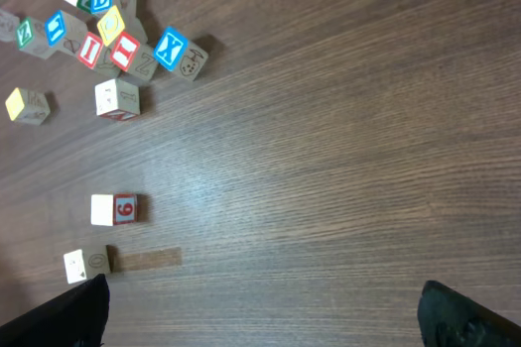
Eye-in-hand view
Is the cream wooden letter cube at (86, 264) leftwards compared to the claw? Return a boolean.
true
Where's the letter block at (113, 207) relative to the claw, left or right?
left
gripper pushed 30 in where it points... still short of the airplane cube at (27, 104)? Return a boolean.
false
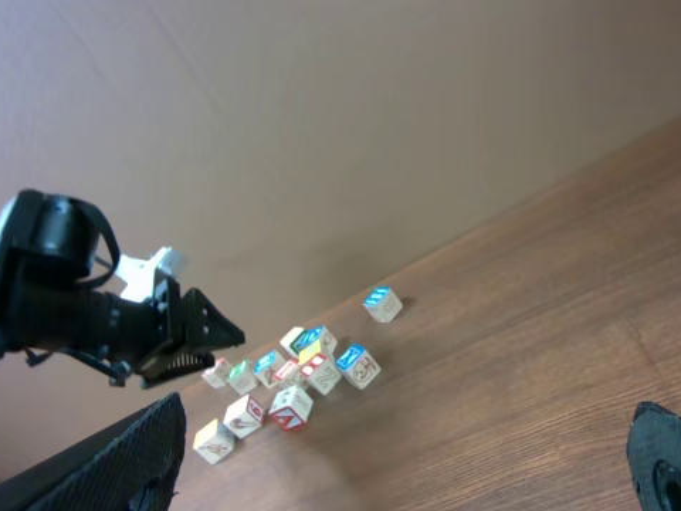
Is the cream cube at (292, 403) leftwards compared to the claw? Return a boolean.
true
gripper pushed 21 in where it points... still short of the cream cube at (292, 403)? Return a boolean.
false
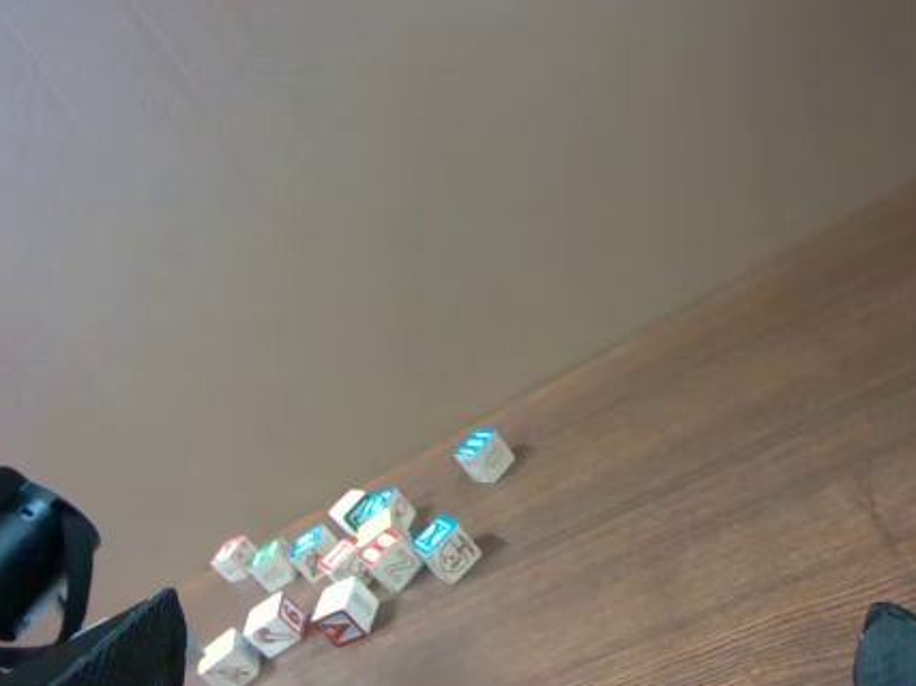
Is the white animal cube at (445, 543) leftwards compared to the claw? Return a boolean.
true
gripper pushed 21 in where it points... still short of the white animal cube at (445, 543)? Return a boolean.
false
